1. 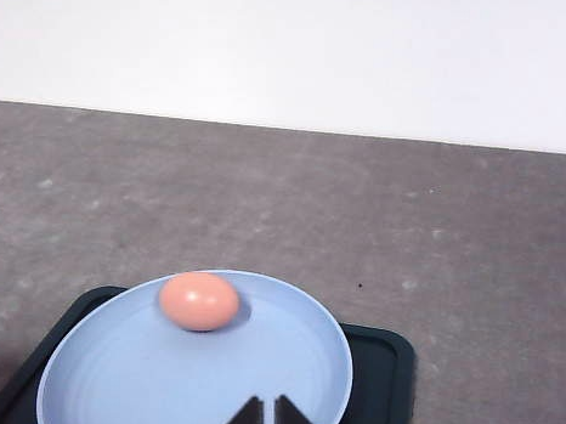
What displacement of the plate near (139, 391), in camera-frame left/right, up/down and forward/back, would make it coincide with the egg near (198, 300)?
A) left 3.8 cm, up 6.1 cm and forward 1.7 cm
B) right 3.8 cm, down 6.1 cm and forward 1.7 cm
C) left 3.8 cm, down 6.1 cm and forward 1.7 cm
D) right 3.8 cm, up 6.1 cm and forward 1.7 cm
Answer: D
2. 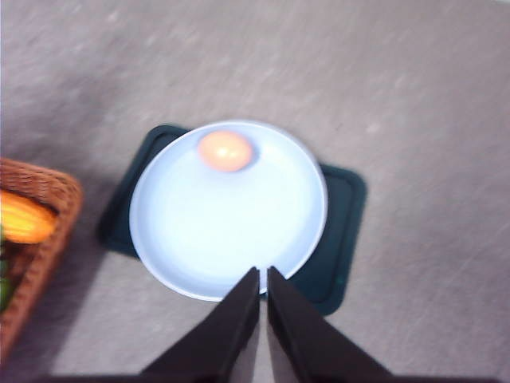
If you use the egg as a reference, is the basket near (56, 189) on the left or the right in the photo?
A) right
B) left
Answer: B
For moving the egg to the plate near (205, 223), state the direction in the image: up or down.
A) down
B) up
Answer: A
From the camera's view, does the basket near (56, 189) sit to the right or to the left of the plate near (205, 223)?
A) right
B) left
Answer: B
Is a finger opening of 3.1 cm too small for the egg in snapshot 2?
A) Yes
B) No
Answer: A
